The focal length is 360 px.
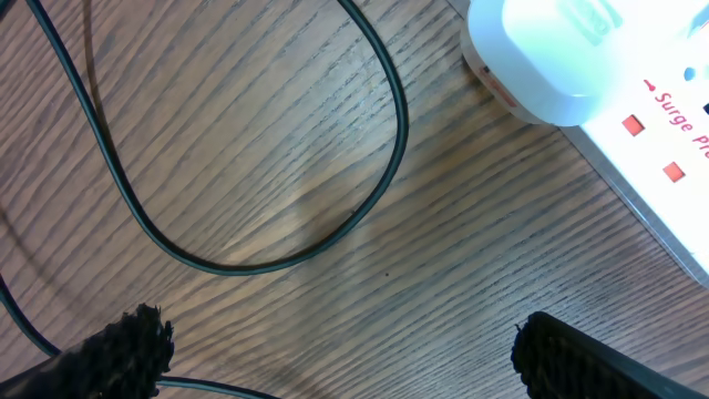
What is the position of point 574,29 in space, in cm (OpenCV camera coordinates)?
(5.8, -4.4, 9.2)

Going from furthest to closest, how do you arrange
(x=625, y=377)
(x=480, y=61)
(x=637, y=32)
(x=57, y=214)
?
(x=57, y=214), (x=480, y=61), (x=637, y=32), (x=625, y=377)

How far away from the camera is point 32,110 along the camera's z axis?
195 millimetres

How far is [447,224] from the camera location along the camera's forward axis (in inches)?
6.63

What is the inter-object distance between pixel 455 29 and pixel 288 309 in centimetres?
15.9

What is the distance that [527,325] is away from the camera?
0.095 metres

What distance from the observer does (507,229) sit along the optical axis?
0.164 m

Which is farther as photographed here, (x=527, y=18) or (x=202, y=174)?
(x=202, y=174)

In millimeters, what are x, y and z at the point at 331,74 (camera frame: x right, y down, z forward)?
(-9, -56, 163)

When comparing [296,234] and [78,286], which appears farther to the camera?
[78,286]

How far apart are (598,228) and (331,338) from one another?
0.457 ft

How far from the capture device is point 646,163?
0.126 meters

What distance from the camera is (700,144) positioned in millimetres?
122

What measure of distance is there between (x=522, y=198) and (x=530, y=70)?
76mm

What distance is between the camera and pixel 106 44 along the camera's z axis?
0.179 m

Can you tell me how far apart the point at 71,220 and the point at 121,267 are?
40 mm

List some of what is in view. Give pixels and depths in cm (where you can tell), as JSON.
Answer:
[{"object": "white plug block", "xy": [543, 55], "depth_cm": 9.6}, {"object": "socket", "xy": [665, 144], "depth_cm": 12.4}, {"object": "black cable", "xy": [277, 265]}]

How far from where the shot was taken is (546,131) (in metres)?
0.152
